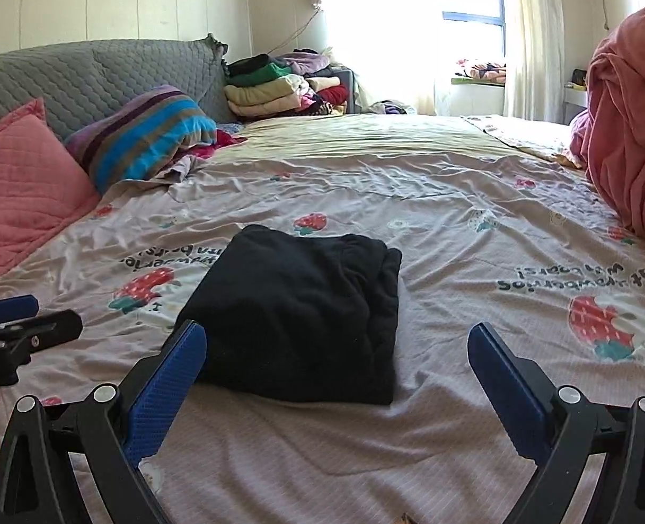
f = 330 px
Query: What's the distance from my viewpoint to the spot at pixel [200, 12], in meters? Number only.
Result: 1.70
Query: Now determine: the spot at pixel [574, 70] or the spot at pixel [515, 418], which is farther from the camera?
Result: spot at pixel [574, 70]
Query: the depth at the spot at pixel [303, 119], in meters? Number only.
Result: 1.69
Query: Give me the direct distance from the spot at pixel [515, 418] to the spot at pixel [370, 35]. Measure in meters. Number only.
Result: 3.05
